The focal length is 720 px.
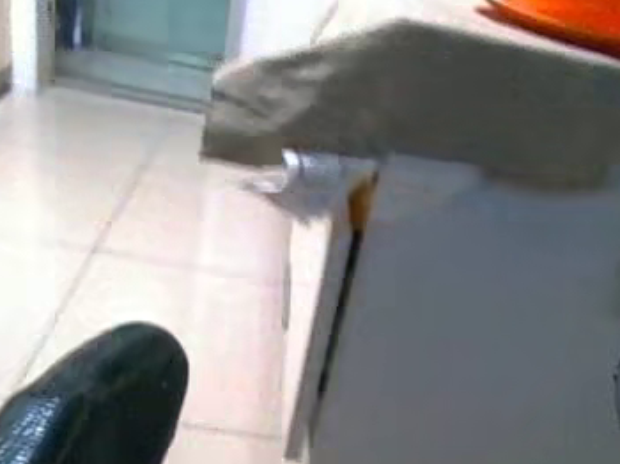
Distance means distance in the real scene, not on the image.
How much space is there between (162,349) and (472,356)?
1.723 feet

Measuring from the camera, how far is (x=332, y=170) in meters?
0.47

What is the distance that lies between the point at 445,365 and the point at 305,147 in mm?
241

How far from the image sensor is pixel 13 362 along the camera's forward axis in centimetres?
122.4

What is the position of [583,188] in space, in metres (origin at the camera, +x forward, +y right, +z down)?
(0.508, 0.193, -0.030)

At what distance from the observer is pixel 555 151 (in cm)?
49.3

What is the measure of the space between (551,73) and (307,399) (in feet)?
1.11

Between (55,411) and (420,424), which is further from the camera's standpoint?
(420,424)

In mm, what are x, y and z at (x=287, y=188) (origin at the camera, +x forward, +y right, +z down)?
(458, -14, -26)

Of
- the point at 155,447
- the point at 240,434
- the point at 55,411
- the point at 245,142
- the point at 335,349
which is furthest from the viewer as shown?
the point at 240,434

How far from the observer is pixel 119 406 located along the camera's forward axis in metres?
0.08

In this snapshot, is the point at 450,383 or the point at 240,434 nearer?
the point at 450,383

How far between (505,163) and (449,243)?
77 mm

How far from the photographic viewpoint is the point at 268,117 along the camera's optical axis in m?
0.46

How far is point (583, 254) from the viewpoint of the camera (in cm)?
54.4

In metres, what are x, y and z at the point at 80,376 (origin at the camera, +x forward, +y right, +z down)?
(0.080, -0.025, 0.016)

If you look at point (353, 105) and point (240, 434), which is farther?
point (240, 434)

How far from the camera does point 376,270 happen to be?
1.812 ft

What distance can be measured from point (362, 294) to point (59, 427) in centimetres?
49.8

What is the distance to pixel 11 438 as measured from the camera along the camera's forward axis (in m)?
0.07

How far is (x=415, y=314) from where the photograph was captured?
0.57 metres

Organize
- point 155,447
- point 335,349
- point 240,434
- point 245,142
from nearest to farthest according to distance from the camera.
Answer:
point 155,447 → point 245,142 → point 335,349 → point 240,434

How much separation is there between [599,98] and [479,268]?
0.490 feet
